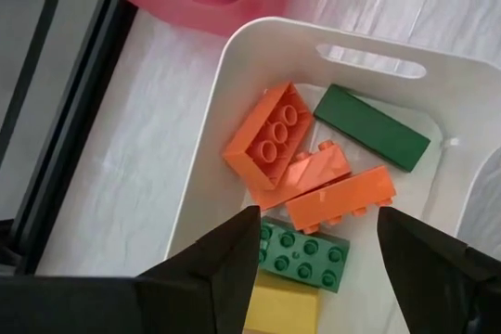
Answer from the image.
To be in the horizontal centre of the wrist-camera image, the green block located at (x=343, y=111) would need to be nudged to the left.
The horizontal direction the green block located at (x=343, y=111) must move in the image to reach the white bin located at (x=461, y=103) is right.
